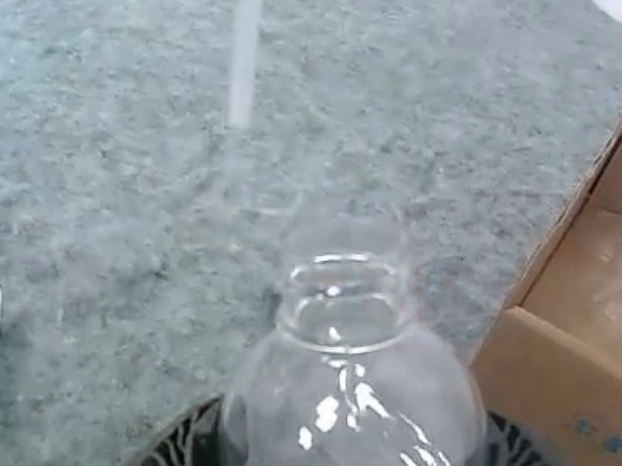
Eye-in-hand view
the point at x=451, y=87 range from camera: 369 millimetres
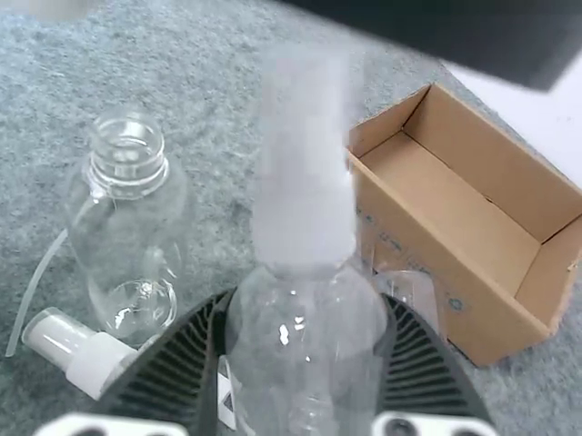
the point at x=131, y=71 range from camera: 278 millimetres
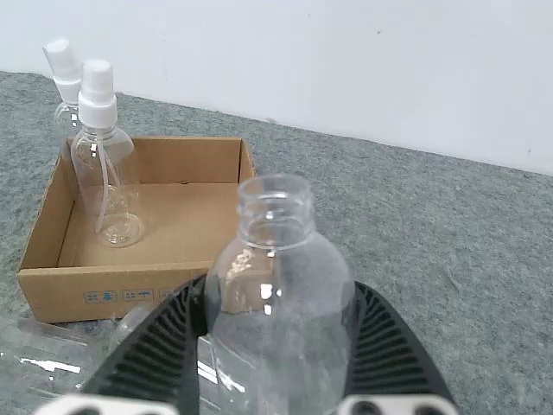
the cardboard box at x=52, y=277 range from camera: 290 millimetres
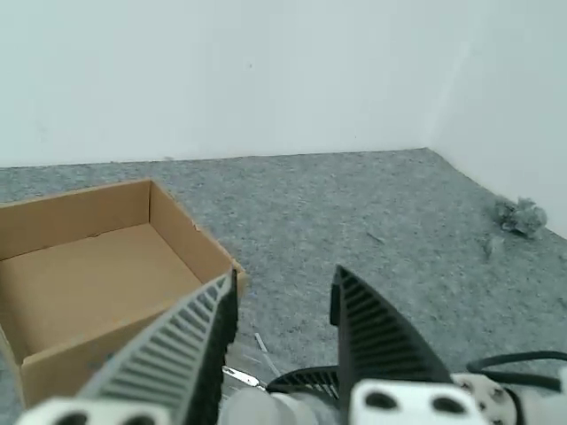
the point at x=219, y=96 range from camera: 625 millimetres
